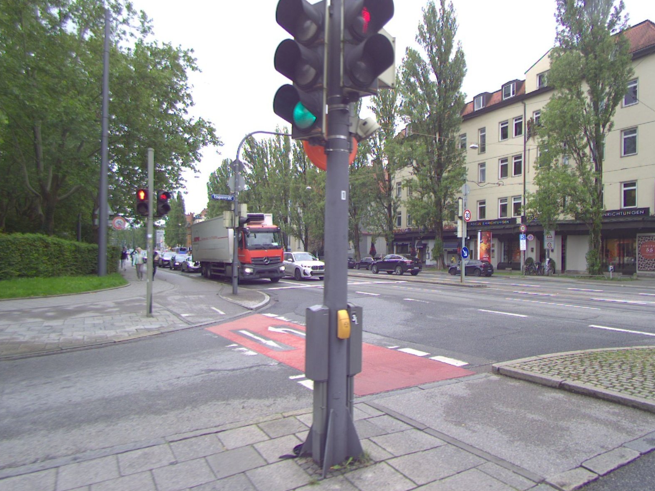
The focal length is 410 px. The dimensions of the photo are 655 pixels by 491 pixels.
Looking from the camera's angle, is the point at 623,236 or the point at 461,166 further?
the point at 461,166

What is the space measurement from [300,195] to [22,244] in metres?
51.3

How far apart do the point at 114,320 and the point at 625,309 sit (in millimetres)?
12702

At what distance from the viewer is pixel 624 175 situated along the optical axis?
34873mm

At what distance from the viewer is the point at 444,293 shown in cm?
1475

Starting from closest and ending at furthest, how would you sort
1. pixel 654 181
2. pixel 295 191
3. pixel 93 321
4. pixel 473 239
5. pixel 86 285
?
pixel 93 321 < pixel 86 285 < pixel 654 181 < pixel 473 239 < pixel 295 191

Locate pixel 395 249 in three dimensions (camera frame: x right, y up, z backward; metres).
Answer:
(10.30, -0.61, -62.34)

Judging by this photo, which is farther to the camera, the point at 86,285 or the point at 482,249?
the point at 482,249

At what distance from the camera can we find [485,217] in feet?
152

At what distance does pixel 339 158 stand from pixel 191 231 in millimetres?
28615

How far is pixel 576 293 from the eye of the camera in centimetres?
1523

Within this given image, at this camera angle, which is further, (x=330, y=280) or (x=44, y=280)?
(x=44, y=280)

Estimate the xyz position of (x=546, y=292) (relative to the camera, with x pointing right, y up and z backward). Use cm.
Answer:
(825, -171, -1530)

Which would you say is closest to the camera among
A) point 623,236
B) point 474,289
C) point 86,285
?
point 86,285

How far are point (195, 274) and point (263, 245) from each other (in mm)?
6578

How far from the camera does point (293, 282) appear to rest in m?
20.2

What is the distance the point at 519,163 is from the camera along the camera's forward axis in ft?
143

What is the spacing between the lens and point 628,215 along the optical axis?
33.3 meters

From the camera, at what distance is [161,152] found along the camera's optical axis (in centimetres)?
2274

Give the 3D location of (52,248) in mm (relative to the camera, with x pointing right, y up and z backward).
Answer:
(-11972, -110, -17855)

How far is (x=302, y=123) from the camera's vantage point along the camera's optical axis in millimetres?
2698

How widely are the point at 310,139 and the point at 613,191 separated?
41589mm

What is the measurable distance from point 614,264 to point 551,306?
99.6 feet
